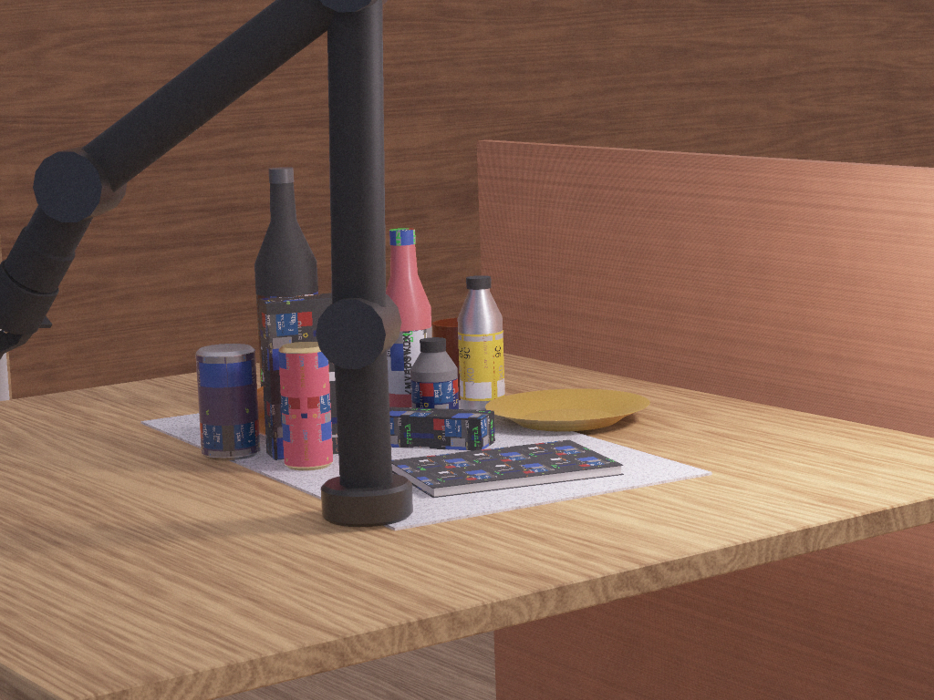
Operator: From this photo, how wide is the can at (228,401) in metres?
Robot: To fit around the can at (228,401), the fingers should spread 0.06 meters.
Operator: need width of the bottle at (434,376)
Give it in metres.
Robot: The span of the bottle at (434,376) from edge to edge is 0.05 meters.
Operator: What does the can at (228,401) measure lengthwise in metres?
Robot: The span of the can at (228,401) along its longest direction is 0.13 meters.
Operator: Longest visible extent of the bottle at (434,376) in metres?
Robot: The overall length of the bottle at (434,376) works out to 0.08 meters.
